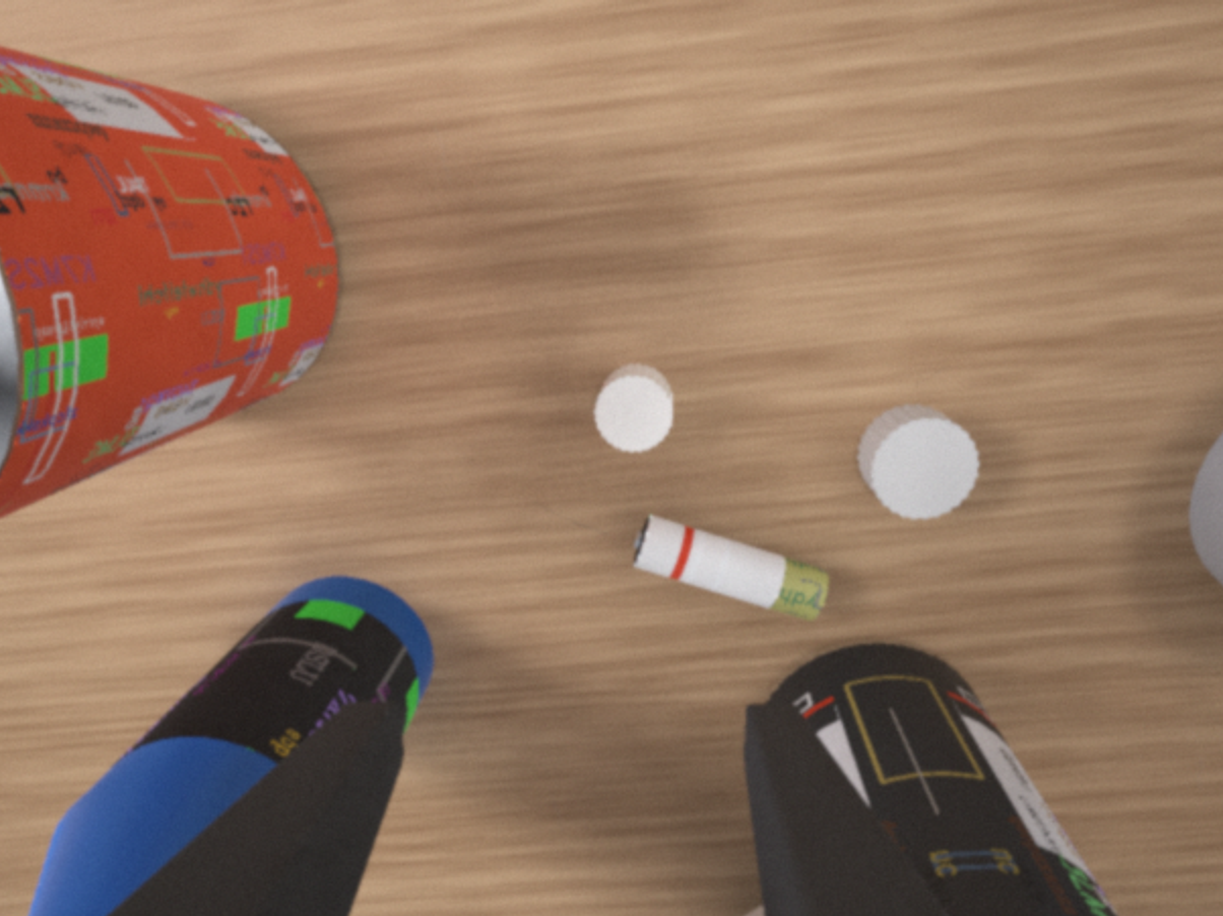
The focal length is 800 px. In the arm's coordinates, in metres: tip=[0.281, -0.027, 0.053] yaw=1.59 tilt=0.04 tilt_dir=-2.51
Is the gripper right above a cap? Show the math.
Cap: at (634, 407)
Where the gripper would land: (620, 478)
Error right in the image ≈ 0.004 m
Error up in the image ≈ 0.023 m
Image right, in the arm's axes = (cos(yaw), sin(yaw)) = (cos(1.59), sin(1.59)) = (-0.019, 1.000)
Image up, in the arm's axes = (-sin(yaw), cos(yaw)) = (-1.000, -0.019)
Move = error right × image right + error up × image up = 0.004 × (-0.019, 1.000) + 0.023 × (-1.000, -0.019) = (-0.023, 0.004) m
New position = tip + move = (0.281, -0.027) + (-0.023, 0.004) = (0.258, -0.023) m
Distance to move = √((-0.023)² + 0.004²) = 0.023 m
Lined up (within 0.02 m)? 0.023 ≥ 0.02, so no
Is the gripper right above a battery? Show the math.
Battery: at (730, 567)
Where the gripper would land: (620, 478)
Error right in the image ≈ 0.030 m
Error up in the image ≈ -0.020 m
Image right, in the arm's axes = (cos(yaw), sin(yaw)) = (cos(1.59), sin(1.59)) = (-0.019, 1.000)
Image up, in the arm's axes = (-sin(yaw), cos(yaw)) = (-1.000, -0.019)
Move = error right × image right + error up × image up = 0.030 × (-0.019, 1.000) + (-0.020) × (-1.000, -0.019) = (0.019, 0.030) m
New position = tip + move = (0.281, -0.027) + (0.019, 0.030) = (0.300, 0.003) m
Distance to move = √(0.019² + 0.030²) = 0.036 m
Lined up (within 0.02 m)? 0.036 ≥ 0.02, so no
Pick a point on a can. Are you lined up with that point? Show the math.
Can: at (961, 809)
Where the gripper would land: (620, 478)
Error right in the image ≈ 0.072 m
Error up in the image ≈ -0.045 m
Image right, in the arm's axes = (cos(yaw), sin(yaw)) = (cos(1.59), sin(1.59)) = (-0.019, 1.000)
Image up, in the arm's axes = (-sin(yaw), cos(yaw)) = (-1.000, -0.019)
Move = error right × image right + error up × image up = 0.072 × (-0.019, 1.000) + (-0.045) × (-1.000, -0.019) = (0.044, 0.073) m
New position = tip + move = (0.281, -0.027) + (0.044, 0.073) = (0.325, 0.046) m
Distance to move = √(0.044² + 0.073²) = 0.085 m
Lined up (within 0.02 m)? 0.085 ≥ 0.02, so no
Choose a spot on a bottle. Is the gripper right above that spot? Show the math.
Bottle: at (222, 748)
Where the gripper would land: (620, 478)
Error right in the image ≈ -0.072 m
Error up in the image ≈ -0.031 m
Image right, in the arm's axes = (cos(yaw), sin(yaw)) = (cos(1.59), sin(1.59)) = (-0.019, 1.000)
Image up, in the arm's axes = (-sin(yaw), cos(yaw)) = (-1.000, -0.019)
Move = error right × image right + error up × image up = -0.072 × (-0.019, 1.000) + (-0.031) × (-1.000, -0.019) = (0.032, -0.071) m
New position = tip + move = (0.281, -0.027) + (0.032, -0.071) = (0.313, -0.098) m
Distance to move = √(0.032² + (-0.071)²) = 0.078 m
Lined up (within 0.02 m)? 0.078 ≥ 0.02, so no
